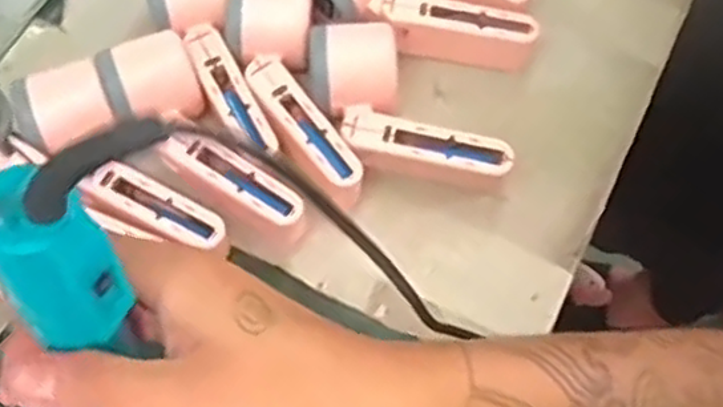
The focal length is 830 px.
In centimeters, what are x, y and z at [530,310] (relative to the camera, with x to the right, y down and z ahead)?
(10.0, 6.2, 49.7)

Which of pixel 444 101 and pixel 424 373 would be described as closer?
pixel 424 373

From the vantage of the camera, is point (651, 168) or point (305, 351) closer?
point (305, 351)

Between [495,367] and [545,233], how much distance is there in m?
0.172

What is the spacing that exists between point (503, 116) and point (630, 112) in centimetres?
8.5

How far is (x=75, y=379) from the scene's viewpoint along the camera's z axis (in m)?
0.302

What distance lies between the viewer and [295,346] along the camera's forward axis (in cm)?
32.2

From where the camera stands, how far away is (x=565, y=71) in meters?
0.560

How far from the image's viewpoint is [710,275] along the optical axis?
919 millimetres

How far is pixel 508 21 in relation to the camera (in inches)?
20.91

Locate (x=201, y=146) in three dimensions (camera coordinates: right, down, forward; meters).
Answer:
(-0.096, -0.035, 0.491)

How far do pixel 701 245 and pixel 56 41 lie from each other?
2.194 ft

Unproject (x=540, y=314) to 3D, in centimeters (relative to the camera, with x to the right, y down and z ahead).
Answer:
(10.6, 6.4, 49.6)

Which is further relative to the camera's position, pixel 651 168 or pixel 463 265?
pixel 651 168

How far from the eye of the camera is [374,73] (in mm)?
515

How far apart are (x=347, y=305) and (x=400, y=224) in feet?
0.196

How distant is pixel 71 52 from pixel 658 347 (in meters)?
0.425

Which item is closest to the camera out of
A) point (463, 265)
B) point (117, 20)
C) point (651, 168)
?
point (463, 265)

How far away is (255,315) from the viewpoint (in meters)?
0.320

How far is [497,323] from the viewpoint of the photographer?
49.5cm

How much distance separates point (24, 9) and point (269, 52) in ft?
0.618

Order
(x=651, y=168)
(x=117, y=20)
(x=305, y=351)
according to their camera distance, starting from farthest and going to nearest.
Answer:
1. (x=651, y=168)
2. (x=117, y=20)
3. (x=305, y=351)

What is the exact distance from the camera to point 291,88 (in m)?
0.507
